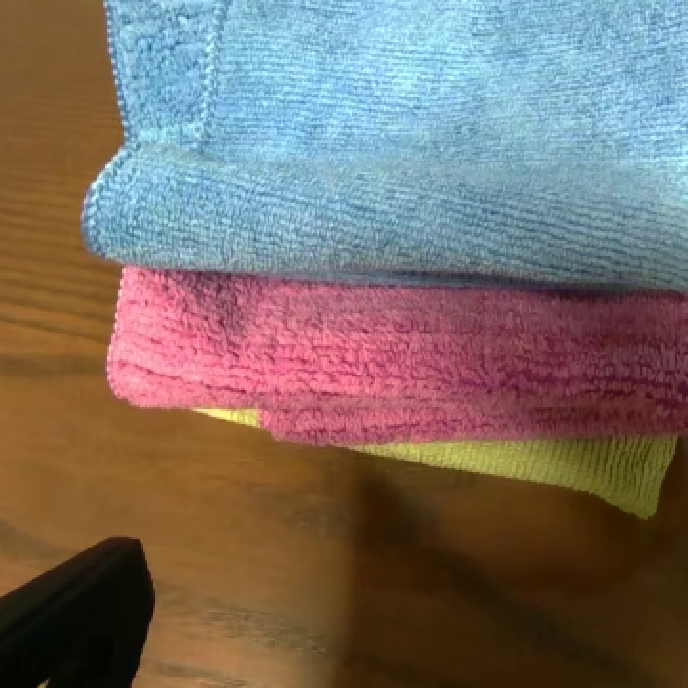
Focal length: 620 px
Q: how far sideways is the yellow-green cloth at column 568, row 469 from the tool tip
[centimetres] No need to be exact.
A: Right 4 centimeters.
Q: Find the depth of the yellow-green cloth at column 568, row 469. [centimetres] No need to be exact.
A: Approximately 17 centimeters.
